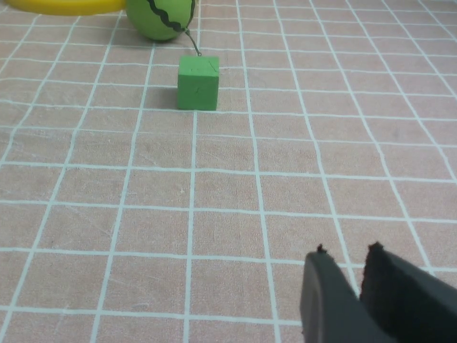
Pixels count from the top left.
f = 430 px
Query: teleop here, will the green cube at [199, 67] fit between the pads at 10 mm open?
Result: no
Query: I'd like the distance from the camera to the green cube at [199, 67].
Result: around 376 mm
